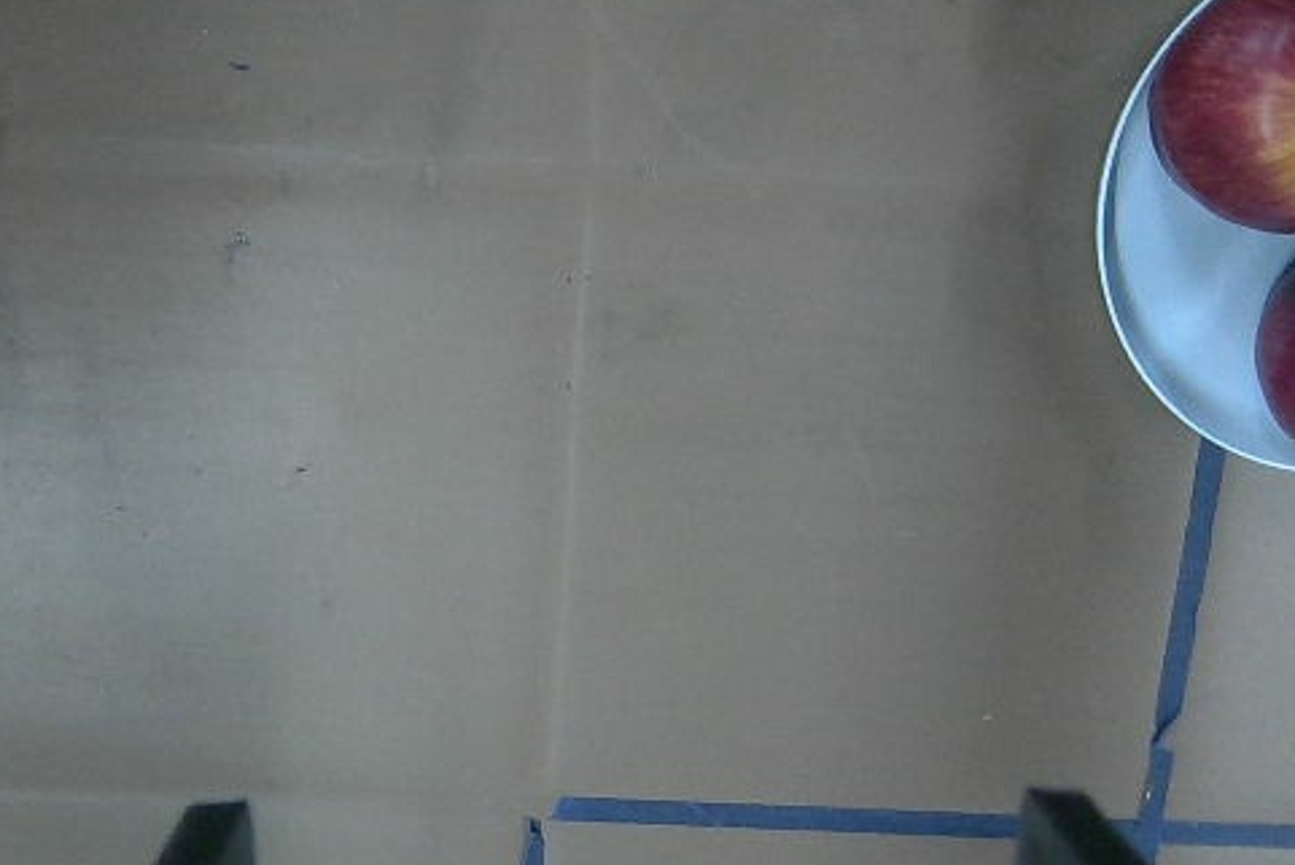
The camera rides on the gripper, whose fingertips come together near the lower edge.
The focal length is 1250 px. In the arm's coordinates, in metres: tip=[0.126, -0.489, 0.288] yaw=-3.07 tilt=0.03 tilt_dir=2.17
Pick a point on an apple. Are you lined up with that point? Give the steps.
Apple: at (1274, 79)
Going straight down, the gripper lands at: (563, 436)
Offset right in the image ≈ 0.204 m
Offset up in the image ≈ 0.113 m
Image right, in the arm's axes = (cos(yaw), sin(yaw)) = (cos(-3.07), sin(-3.07)) = (-0.997, -0.072)
Image up, in the arm's axes = (-sin(yaw), cos(yaw)) = (0.072, -0.997)
Move = offset right × image right + offset up × image up = 0.204 × (-0.997, -0.072) + 0.113 × (0.072, -0.997) = (-0.195, -0.127) m
Goal = tip + move = (0.126, -0.489) + (-0.195, -0.127) = (-0.069, -0.616) m
Length of the move = √((-0.195)² + (-0.127)²) = 0.233 m
Lined up (within 0.02 m)? 0.233 ≥ 0.02, so no
